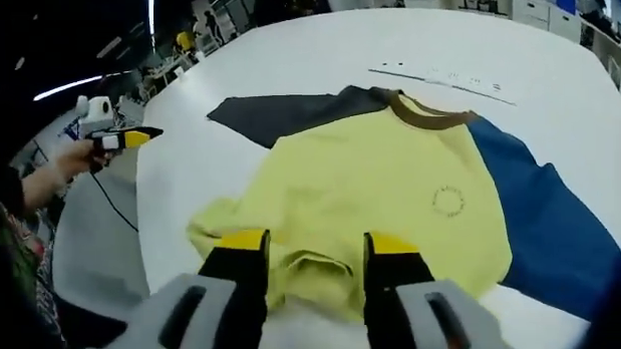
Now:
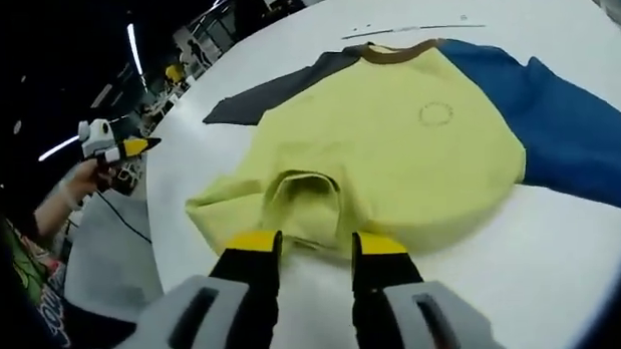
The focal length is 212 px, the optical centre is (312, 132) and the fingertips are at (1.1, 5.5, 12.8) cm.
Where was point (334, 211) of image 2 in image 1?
[345, 290]
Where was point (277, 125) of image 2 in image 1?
[290, 159]
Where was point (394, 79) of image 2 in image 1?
[417, 146]
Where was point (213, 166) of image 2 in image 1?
[213, 177]
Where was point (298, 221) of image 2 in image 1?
[306, 287]
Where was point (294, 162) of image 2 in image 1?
[303, 214]
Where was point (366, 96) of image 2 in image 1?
[387, 158]
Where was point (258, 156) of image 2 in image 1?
[265, 191]
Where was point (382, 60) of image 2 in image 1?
[410, 119]
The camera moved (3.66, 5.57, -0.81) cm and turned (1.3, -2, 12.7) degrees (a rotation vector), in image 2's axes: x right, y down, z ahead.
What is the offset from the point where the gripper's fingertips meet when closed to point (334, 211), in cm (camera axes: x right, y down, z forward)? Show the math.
In image 1: (345, 290)
Lens distortion: too large to triangulate
Depth by eye: about 13.7 cm
Right of the camera: about 1.5 cm
Down from the camera: about 5.4 cm
Offset = (right, down, depth) - fingertips = (1.5, 5.4, 13.7) - (1.1, 5.5, 12.8) = (0.4, -0.1, 0.9) cm
Between the fingers? maybe
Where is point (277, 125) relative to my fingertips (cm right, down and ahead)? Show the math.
In image 1: (290, 159)
Lens distortion: small
With the camera's turn undone = (290, 159) rotated by (-1.3, 2, -12.7) degrees = (304, 167)
Shift in y = 167 - 125 = 42 px
Pixels from centre = 167 - 132 = 35 px
Depth = (focal length * move down - pixels from centre * move ahead) / shift = (212 * 5.57 - 35 * (-0.81)) / 42 = (1180.84 - (-28.35)) / 42 = 1209.19 / 42 = 28.8 cm
Right of the camera = (x - centre x) * depth / focal length = (277 - 312) * 28.8 / 212 = -4.8 cm
Down from the camera = (y - centre y) * depth / focal length = (125 - 132) * 28.8 / 212 = -1.0 cm
Offset = (right, down, depth) - fingertips = (-4.8, -1.0, 28.8) - (1.1, 5.5, 12.8) = (-5.9, -6.5, 16.0) cm
Between the fingers? no
